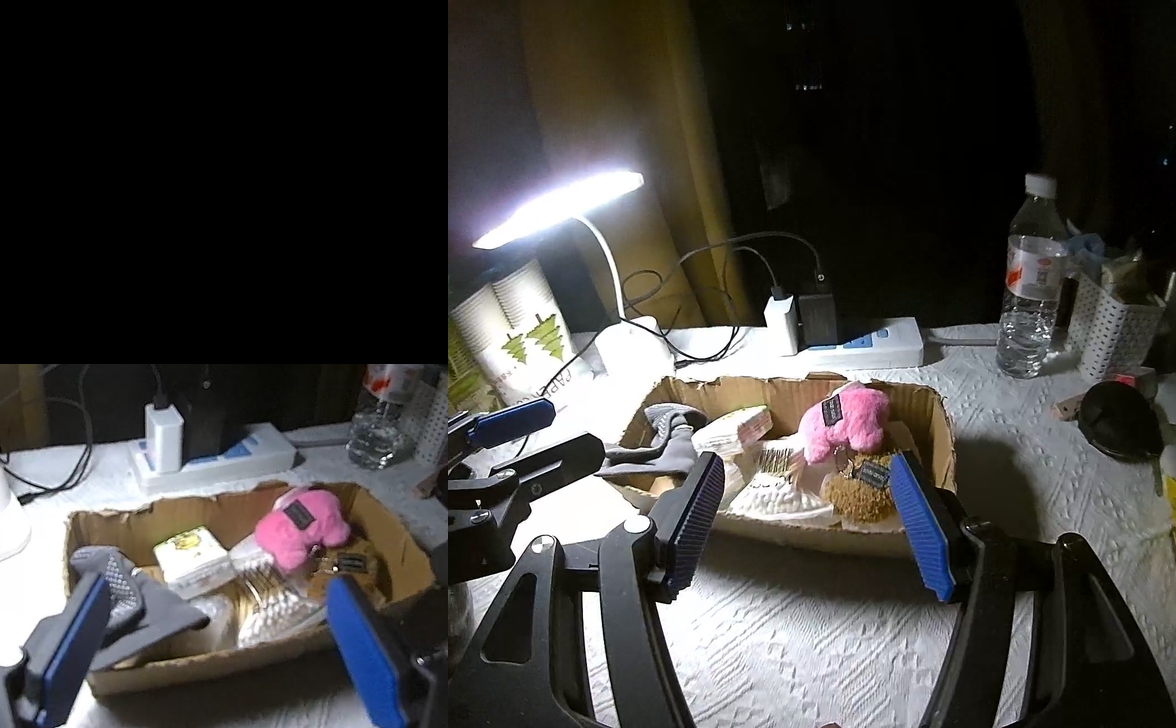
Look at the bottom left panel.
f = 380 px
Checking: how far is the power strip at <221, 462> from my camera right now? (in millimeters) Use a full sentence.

Along the camera's viewing axis, the power strip at <221, 462> is 408mm out.

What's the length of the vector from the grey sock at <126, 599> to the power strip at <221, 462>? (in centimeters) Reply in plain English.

Straight-line distance, the grey sock at <126, 599> to the power strip at <221, 462>: 22.1cm.

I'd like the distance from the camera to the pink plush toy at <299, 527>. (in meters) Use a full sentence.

Relative to the camera, the pink plush toy at <299, 527> sits at a depth of 0.295m.

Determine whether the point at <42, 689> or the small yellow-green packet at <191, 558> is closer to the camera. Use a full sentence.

Of the small yellow-green packet at <191, 558> and the point at <42, 689>, the one nearer the lens is the point at <42, 689>.

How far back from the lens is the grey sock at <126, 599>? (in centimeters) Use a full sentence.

The distance from the camera to the grey sock at <126, 599> is 23.6cm.

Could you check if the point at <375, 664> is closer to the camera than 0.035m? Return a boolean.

False

